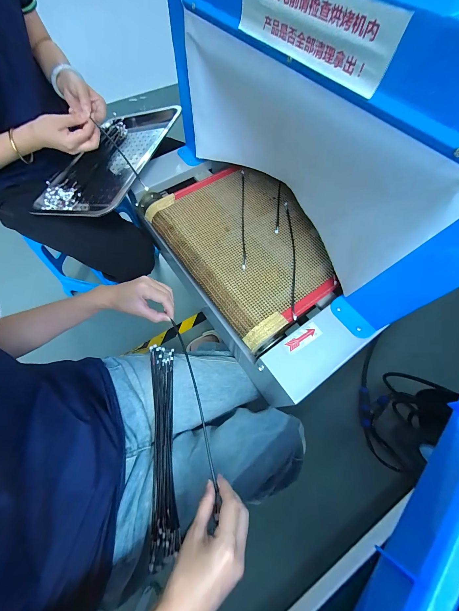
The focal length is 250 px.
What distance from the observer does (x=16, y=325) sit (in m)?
0.364

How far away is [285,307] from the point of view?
45.1 centimetres

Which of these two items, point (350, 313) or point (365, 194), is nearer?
point (365, 194)

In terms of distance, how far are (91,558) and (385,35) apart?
64.2 centimetres

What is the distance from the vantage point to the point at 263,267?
19.14 inches

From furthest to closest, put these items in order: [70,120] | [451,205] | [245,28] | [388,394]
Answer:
[388,394], [70,120], [245,28], [451,205]

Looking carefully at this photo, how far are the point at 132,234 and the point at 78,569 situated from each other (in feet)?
2.104

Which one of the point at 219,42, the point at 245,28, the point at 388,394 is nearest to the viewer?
the point at 245,28

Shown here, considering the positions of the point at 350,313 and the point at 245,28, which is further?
the point at 350,313

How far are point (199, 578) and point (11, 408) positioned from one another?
10.40 inches

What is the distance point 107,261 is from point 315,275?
0.565 meters

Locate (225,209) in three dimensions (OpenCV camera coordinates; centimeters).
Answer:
(-1.1, -21.9, 53.7)

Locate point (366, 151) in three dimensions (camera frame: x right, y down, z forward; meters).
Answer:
(0.158, -0.180, 0.278)

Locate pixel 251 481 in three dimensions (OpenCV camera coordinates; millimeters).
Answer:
(36, 297, 445)

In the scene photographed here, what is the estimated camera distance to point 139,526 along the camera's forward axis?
0.354 metres

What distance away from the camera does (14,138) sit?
0.467 metres

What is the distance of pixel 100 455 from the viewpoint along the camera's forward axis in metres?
0.334

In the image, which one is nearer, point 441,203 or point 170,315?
point 441,203

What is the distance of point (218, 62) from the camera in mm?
382

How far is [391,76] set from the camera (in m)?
0.220

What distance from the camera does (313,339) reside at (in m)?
0.419

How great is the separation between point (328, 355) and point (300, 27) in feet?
1.379

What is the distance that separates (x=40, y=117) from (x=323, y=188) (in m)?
0.581
